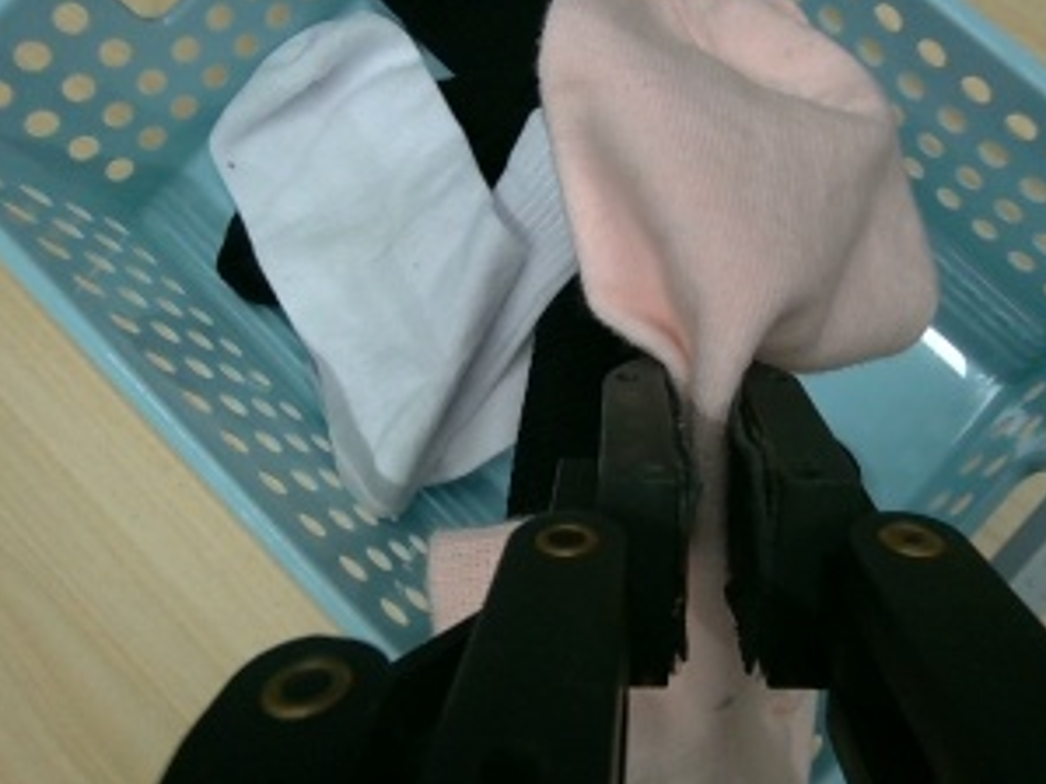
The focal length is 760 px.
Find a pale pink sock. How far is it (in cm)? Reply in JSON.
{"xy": [736, 201], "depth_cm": 9.7}
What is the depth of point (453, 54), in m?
0.272
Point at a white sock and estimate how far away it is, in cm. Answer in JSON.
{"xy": [393, 306], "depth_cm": 23.6}
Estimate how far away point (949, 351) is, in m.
0.255
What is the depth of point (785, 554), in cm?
7.7
